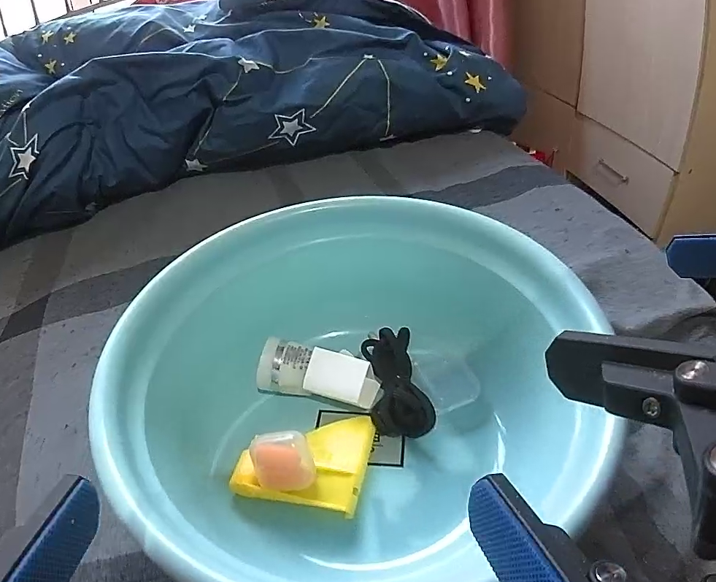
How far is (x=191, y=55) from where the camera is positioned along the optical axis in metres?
0.457

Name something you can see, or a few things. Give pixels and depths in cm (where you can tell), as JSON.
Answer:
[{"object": "small white bottle", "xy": [288, 361], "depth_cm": 28.5}, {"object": "clear little box", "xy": [452, 386]}, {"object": "coiled black cord", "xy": [401, 393]}, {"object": "dark blue star-print duvet", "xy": [142, 123], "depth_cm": 49.0}, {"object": "clear case", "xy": [285, 459]}, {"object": "teal basin", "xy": [288, 299], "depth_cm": 31.5}]

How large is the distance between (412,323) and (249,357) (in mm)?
120

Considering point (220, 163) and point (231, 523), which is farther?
point (220, 163)

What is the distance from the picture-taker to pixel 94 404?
181mm

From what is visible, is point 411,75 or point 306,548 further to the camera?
point 411,75

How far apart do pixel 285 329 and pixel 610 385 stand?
0.251m

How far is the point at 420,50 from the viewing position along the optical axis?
57.2 cm

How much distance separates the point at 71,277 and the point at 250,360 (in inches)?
10.30

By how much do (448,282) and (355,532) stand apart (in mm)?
174

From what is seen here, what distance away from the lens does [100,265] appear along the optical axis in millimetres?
422

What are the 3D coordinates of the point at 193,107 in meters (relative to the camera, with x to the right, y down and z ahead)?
(-0.187, -0.227, 0.484)

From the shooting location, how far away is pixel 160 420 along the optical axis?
0.220 meters

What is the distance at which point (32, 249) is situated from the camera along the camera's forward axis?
46.5 centimetres

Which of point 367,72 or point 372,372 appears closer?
point 372,372

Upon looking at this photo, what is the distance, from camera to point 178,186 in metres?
0.546

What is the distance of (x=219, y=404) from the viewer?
273 millimetres

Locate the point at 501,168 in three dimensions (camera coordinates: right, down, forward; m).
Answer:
(0.186, -0.158, 0.540)
